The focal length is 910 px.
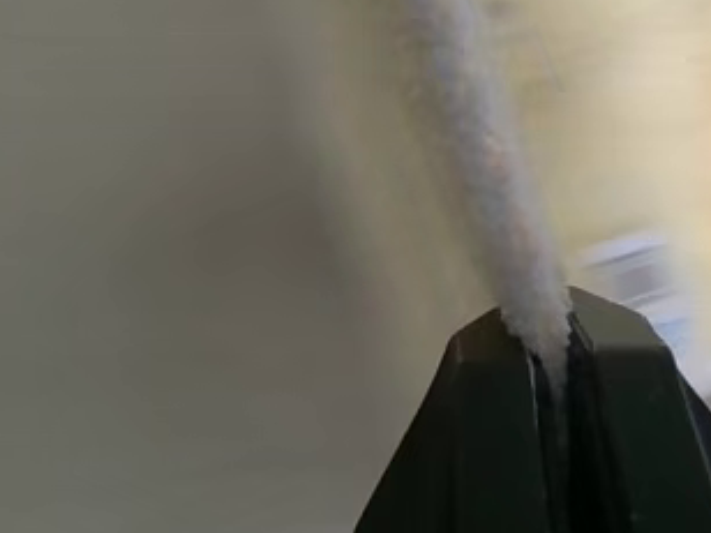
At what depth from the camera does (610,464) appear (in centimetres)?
6.5

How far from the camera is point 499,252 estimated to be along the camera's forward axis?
0.079 m

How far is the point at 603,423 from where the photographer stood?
6.7cm

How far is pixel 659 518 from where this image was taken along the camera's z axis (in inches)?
2.37

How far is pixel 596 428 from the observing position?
0.068m
